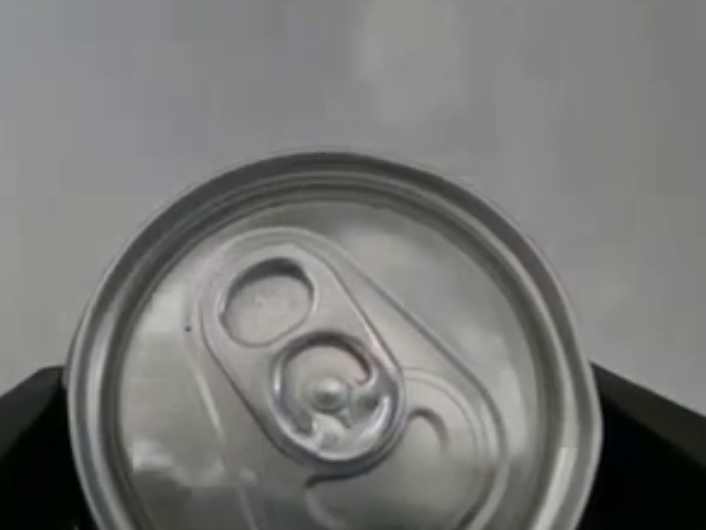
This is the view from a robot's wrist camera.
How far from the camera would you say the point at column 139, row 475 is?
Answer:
8.0 cm.
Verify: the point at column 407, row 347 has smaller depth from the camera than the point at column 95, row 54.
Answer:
Yes.
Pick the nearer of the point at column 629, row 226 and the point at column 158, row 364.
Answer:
The point at column 158, row 364.
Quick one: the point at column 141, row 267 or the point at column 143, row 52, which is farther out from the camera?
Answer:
The point at column 143, row 52.
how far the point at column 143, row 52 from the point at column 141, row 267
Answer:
17.0 cm.
